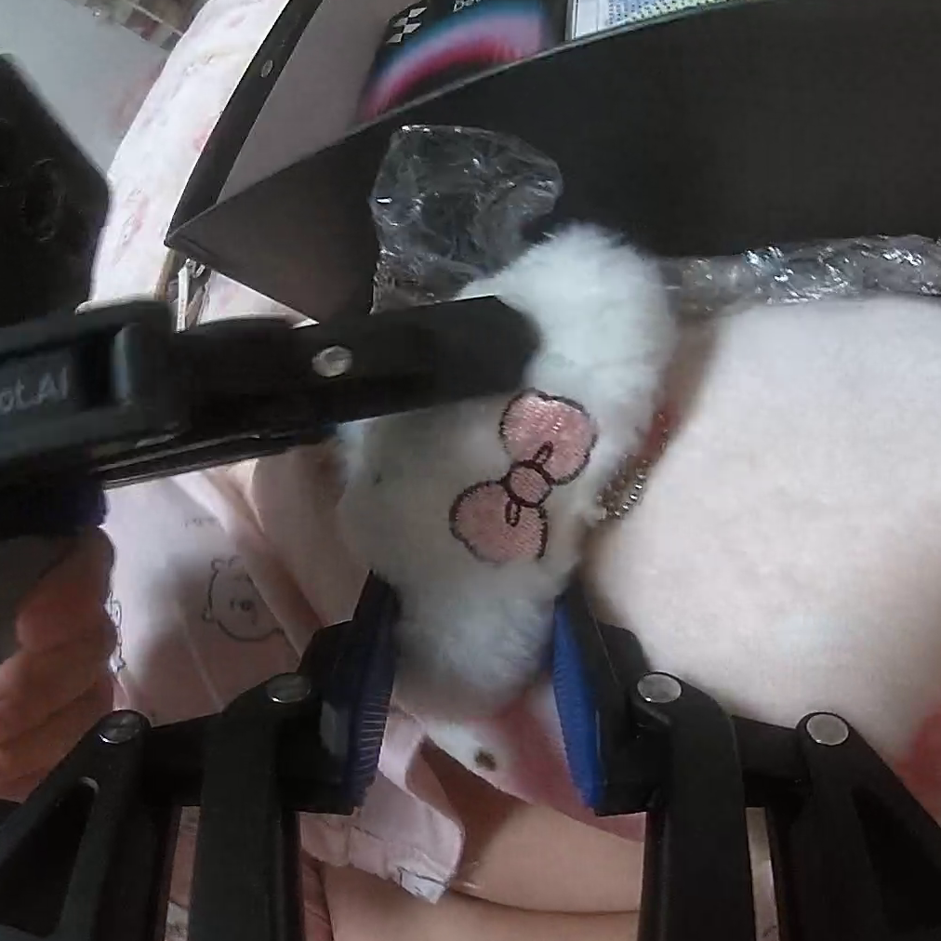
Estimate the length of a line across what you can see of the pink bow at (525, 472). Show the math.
Real span ≈ 3.5 cm
Endpoints: (483, 559), (561, 398)
Span in the image = sqrt((561 - 483)^2 + (559 - 398)^2) = 179 px
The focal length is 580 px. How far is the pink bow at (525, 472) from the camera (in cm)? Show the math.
Distance from the camera = focal length * real span / span in the image = 580 * 3.5 / 179 = 11.3 cm
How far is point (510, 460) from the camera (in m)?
0.11
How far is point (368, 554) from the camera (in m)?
0.12
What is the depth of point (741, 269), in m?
0.12
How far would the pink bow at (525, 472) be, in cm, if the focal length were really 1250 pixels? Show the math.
Distance from the camera = focal length * real span / span in the image = 1250 * 3.5 / 179 = 24.4 cm
